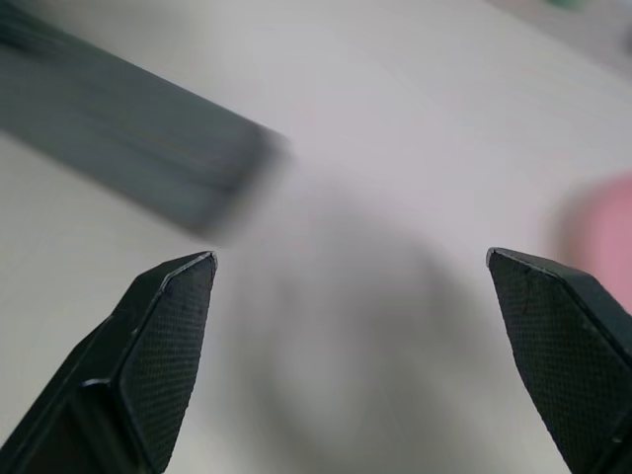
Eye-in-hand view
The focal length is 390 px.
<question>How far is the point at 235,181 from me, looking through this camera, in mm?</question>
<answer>It's roughly 186 millimetres from the lens.</answer>
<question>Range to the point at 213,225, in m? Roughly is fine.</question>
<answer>Around 0.17 metres.</answer>
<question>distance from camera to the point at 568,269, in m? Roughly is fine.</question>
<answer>That's 0.08 metres.</answer>
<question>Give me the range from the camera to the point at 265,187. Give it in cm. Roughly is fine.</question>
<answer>The camera is 19 centimetres from the point at 265,187.</answer>
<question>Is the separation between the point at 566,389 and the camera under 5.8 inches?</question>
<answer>Yes</answer>
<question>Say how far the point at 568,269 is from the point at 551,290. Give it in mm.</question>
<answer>I get 8 millimetres.</answer>
